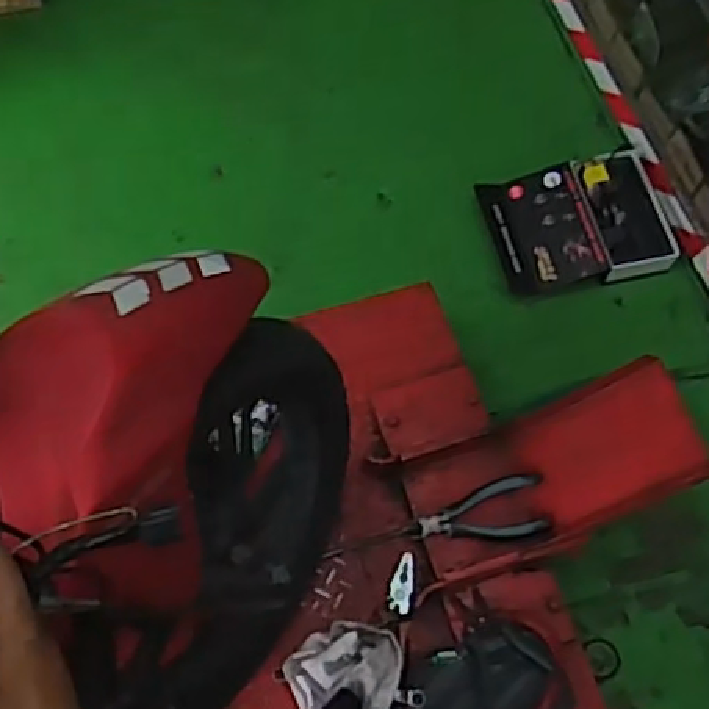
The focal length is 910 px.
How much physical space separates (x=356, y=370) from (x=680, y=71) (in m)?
0.859

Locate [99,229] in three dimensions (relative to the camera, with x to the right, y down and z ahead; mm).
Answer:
(-441, -216, 1555)

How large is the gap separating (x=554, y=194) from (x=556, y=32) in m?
0.413

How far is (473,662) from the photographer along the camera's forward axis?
44.03 inches

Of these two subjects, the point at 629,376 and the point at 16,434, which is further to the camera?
the point at 629,376

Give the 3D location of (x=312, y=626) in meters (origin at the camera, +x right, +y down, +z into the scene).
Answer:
(-0.055, 0.354, 1.173)

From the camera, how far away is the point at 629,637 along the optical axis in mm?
1321

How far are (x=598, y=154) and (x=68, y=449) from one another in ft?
4.272

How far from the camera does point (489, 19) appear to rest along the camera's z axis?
1.807 m

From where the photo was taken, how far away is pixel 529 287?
5.087 feet

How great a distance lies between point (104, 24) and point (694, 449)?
138.6 cm

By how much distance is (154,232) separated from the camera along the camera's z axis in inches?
61.79

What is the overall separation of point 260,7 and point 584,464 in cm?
113.9

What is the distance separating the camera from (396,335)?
1.343m

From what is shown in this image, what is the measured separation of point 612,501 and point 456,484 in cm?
22.7

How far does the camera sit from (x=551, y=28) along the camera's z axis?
181.2 centimetres

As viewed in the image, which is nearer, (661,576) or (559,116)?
(661,576)

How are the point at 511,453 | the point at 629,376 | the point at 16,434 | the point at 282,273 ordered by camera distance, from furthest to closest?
the point at 282,273 > the point at 511,453 > the point at 629,376 > the point at 16,434

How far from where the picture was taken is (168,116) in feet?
5.441

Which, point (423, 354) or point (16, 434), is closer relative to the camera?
point (16, 434)

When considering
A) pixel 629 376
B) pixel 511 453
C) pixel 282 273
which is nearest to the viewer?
pixel 629 376

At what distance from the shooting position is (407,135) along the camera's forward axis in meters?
1.681

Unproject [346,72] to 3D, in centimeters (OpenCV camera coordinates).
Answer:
(-1.6, -54.3, 175.4)
